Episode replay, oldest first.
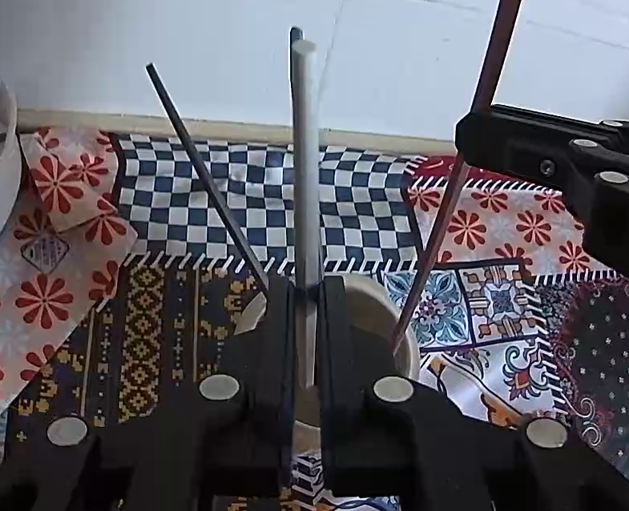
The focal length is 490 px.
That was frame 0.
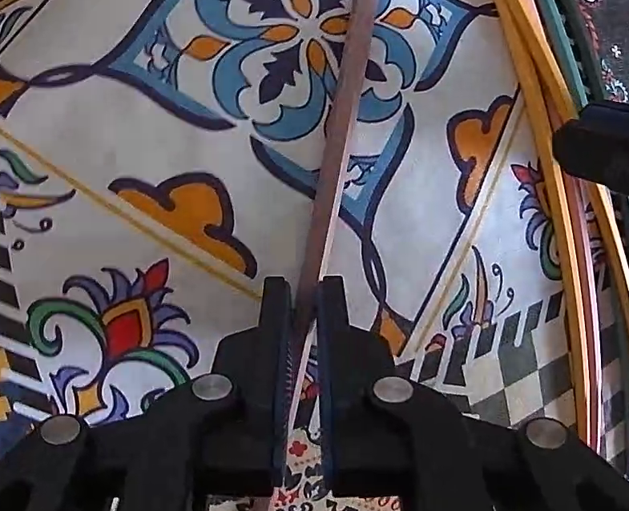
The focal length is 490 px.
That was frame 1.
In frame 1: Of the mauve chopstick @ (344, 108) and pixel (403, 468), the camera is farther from the mauve chopstick @ (344, 108).
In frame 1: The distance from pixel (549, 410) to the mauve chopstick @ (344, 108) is 12.5 cm.
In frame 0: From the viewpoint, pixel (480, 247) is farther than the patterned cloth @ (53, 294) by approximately 9.6 cm.
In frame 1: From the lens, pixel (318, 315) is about 11.0 cm away.
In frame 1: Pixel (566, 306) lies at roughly 15.6 cm from the camera.
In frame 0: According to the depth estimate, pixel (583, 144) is 11.6 cm from the camera.
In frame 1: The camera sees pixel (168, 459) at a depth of 6.8 cm.
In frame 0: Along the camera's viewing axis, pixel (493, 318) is 37.2 cm out.
